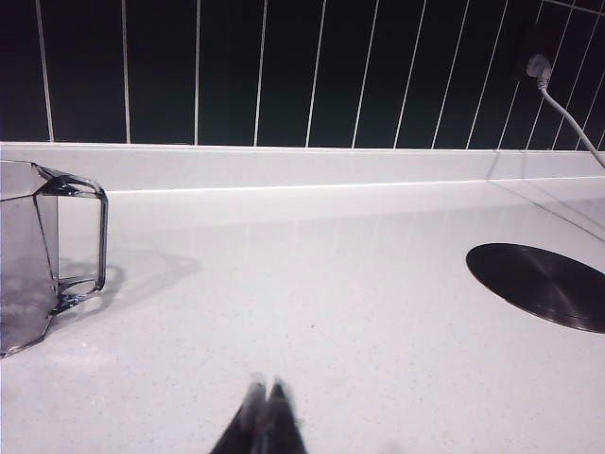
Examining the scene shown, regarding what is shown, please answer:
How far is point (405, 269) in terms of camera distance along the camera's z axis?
43.3 cm

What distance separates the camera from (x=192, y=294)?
34.5 cm

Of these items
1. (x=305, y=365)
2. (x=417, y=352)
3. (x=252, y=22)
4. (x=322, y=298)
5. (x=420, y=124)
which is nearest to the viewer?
(x=305, y=365)

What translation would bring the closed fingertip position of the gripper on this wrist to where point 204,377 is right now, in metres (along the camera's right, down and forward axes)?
(-0.055, 0.057, 0.171)

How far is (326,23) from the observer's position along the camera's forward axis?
54.1 centimetres

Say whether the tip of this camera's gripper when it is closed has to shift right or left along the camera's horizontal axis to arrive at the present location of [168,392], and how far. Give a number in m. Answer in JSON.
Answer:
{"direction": "left", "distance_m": 0.072}

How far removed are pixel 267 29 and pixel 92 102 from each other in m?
0.217

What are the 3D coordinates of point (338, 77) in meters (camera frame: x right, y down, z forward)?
(0.042, -0.200, 0.580)

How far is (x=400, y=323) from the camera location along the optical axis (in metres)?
0.345

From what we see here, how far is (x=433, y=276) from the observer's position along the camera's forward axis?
0.426m

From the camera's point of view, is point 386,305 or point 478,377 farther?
point 386,305

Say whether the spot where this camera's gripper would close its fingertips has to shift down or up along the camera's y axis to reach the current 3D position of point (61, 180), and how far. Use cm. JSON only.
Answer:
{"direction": "up", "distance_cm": 6.4}

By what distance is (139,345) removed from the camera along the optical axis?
28.4 cm

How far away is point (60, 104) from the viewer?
456 millimetres

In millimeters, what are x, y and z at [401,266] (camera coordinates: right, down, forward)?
(95, 41, 436)

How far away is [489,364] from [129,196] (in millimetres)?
412

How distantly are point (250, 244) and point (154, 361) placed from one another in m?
0.180

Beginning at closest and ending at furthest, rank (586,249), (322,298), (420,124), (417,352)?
(417,352) → (322,298) → (586,249) → (420,124)

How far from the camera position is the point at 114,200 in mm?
487

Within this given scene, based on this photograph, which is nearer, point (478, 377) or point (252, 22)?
point (478, 377)

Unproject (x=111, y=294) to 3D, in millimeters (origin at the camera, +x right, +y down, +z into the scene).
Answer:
(-151, 53, 331)

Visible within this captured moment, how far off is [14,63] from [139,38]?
12.3cm

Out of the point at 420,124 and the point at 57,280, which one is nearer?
the point at 57,280

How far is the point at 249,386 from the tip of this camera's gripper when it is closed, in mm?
182

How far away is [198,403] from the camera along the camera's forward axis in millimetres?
249

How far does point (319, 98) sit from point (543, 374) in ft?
1.369

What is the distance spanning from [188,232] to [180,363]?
0.629ft
